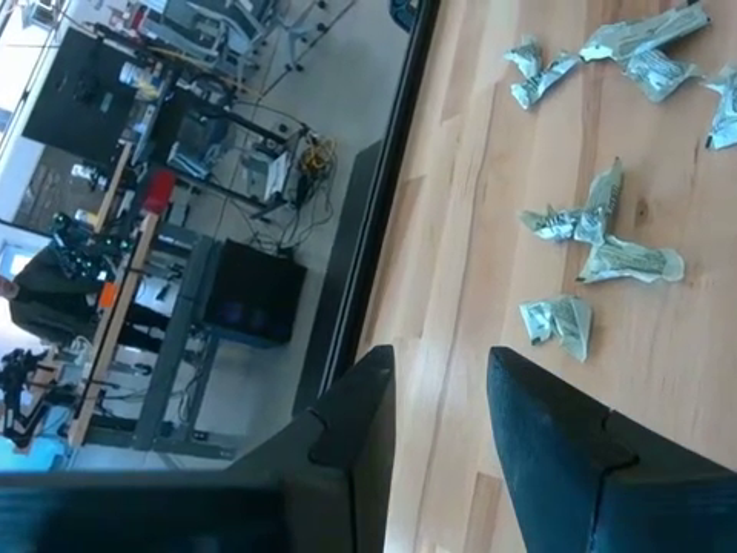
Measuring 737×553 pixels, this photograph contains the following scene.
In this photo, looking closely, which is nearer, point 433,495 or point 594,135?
point 594,135

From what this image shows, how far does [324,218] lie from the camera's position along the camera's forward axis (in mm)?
2932

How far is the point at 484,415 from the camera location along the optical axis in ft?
1.06

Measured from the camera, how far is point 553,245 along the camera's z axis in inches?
12.52

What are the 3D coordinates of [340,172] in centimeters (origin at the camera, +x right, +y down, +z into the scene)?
(-16.4, -61.1, 295.8)

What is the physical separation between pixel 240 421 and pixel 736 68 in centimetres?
311.3

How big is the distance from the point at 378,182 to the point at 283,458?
0.48 meters

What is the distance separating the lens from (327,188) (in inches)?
119.11

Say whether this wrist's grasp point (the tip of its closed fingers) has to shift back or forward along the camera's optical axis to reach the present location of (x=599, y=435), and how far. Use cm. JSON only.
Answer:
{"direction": "back", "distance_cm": 4.4}

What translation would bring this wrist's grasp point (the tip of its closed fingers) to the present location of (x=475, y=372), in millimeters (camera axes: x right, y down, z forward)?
(58, 47, 233)

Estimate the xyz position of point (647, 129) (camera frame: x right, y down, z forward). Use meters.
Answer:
(0.166, -0.087, 0.285)

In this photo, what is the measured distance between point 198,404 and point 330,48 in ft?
9.07

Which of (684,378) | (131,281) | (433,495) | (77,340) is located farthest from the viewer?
(77,340)

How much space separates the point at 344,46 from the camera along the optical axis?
3591 mm

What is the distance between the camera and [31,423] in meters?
3.17

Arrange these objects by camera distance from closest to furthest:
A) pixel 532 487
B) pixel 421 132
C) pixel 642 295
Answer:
pixel 532 487, pixel 642 295, pixel 421 132

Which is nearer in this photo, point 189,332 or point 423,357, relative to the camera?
point 423,357

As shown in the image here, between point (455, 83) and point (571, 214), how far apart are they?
24.3cm

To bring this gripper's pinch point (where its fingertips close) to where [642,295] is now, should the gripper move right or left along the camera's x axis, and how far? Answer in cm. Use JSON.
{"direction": "right", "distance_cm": 12.9}

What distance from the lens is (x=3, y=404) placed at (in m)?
3.32

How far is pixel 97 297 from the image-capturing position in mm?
3019

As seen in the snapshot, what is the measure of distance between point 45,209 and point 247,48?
198.4cm

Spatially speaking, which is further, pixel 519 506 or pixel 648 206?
pixel 648 206

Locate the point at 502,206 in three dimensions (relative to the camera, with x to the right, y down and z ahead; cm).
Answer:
(10.2, -5.3, 37.2)

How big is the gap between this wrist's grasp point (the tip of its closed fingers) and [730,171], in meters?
0.22

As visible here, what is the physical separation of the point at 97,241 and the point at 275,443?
136.66 inches

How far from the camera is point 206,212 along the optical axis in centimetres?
383.0
